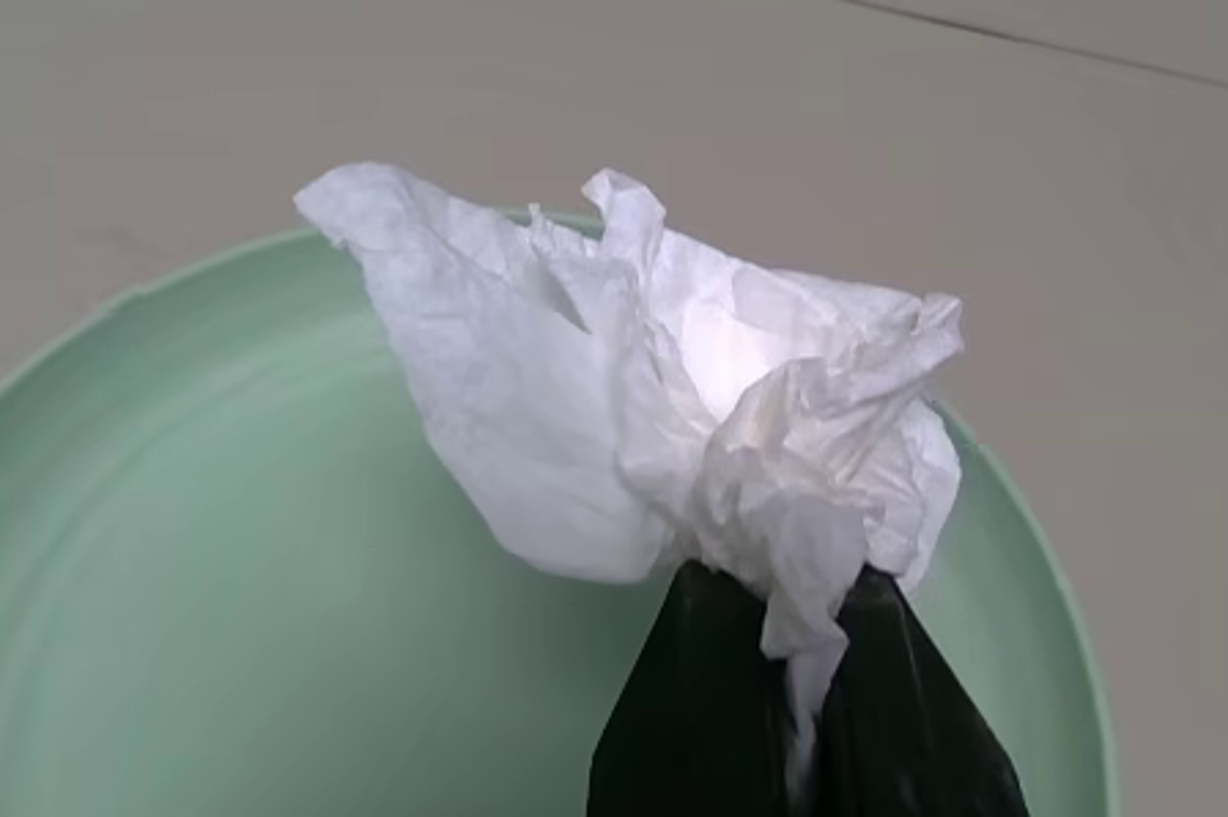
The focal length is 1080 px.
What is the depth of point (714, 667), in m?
0.092
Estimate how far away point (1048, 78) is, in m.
0.326
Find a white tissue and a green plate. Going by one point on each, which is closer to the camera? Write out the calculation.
White tissue: pixel (642, 401), depth ≈ 11.3 cm
Green plate: pixel (195, 730), depth ≈ 17.4 cm
Depths: 11.3 < 17.4
Closer: white tissue
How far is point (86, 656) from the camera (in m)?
0.177
